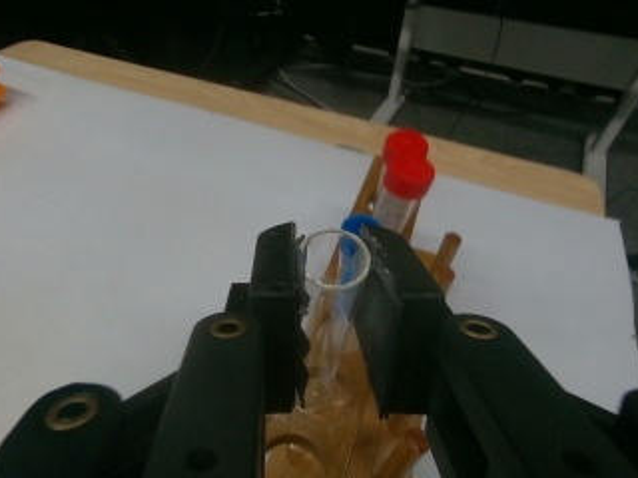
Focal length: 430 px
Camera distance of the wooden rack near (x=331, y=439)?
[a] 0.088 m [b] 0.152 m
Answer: [b]
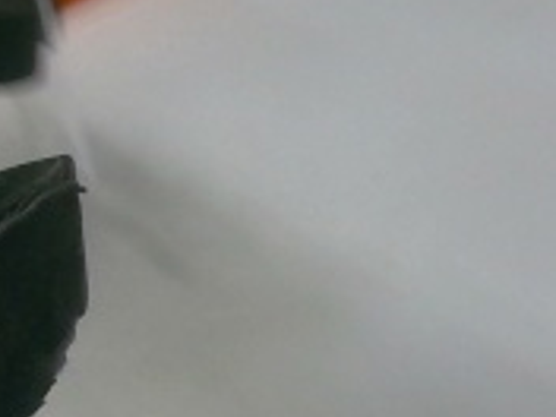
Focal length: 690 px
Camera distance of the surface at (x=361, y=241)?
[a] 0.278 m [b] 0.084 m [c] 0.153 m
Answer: [a]
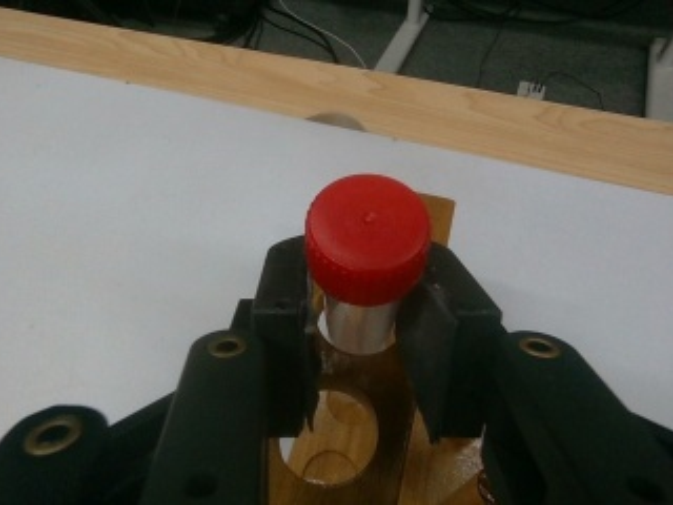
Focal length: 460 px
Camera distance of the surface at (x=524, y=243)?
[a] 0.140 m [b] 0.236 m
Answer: [b]
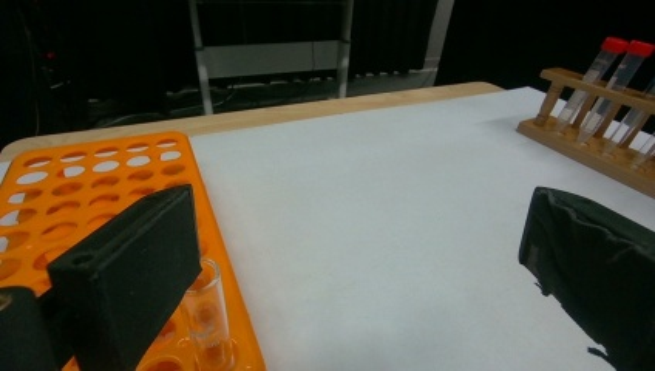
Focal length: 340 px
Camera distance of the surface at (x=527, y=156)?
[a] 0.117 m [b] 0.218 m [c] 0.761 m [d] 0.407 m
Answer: [d]
